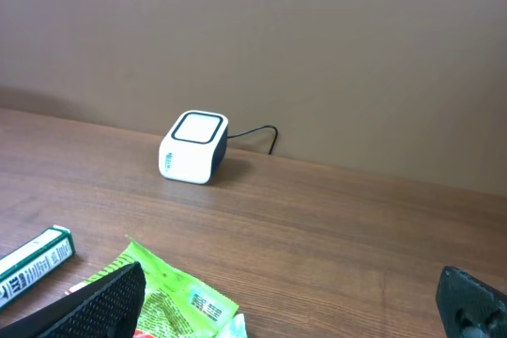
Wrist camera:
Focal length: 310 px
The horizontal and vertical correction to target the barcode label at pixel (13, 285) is 247 mm left and 136 mm down.
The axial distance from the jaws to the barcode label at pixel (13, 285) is 127 mm.
